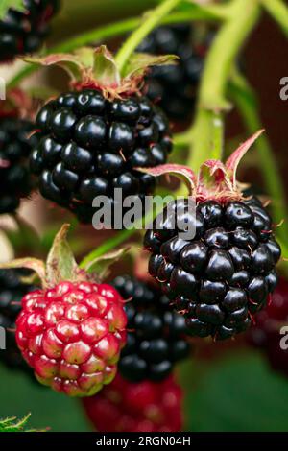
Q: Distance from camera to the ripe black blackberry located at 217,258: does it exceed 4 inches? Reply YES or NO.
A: YES.
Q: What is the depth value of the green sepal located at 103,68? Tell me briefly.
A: Along the camera's viewing axis, the green sepal located at 103,68 is 8.8 inches out.
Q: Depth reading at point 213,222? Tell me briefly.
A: Point 213,222 has a depth from the camera of 8.1 inches.
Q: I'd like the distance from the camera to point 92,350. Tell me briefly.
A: The depth of point 92,350 is 8.4 inches.
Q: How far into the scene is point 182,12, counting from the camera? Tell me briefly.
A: Point 182,12 is at a depth of 9.9 inches.
